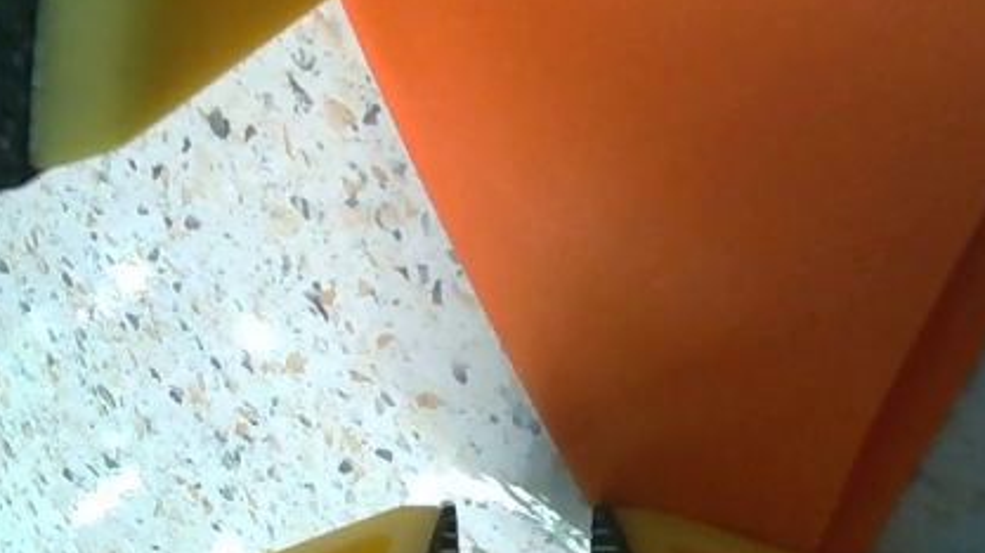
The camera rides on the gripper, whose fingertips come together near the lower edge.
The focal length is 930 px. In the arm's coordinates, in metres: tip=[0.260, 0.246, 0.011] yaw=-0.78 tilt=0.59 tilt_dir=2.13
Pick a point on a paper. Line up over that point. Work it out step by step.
Paper: at (773, 105)
Where the gripper would land: (559, 521)
Error right in the image ≈ 0.020 m
Error up in the image ≈ 0.047 m
Image right, in the arm's axes = (cos(yaw), sin(yaw)) = (cos(-0.78), sin(-0.78)) = (0.711, -0.703)
Image up, in the arm's axes = (-sin(yaw), cos(yaw)) = (0.703, 0.711)
Move = error right × image right + error up × image up = 0.020 × (0.711, -0.703) + 0.047 × (0.703, 0.711) = (0.047, 0.019) m
Goal = tip + move = (0.260, 0.246) + (0.047, 0.019) = (0.307, 0.265) m
Length of the move = √(0.047² + 0.019²) = 0.051 m
Already lined up (within 0.02 m)? 0.051 ≥ 0.02, so no
